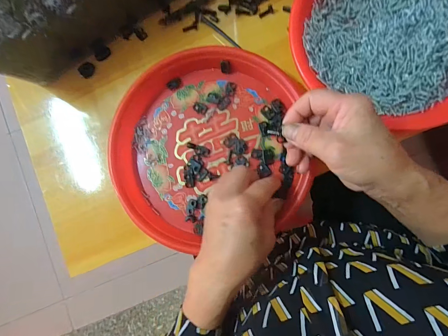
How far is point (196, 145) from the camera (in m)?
0.305
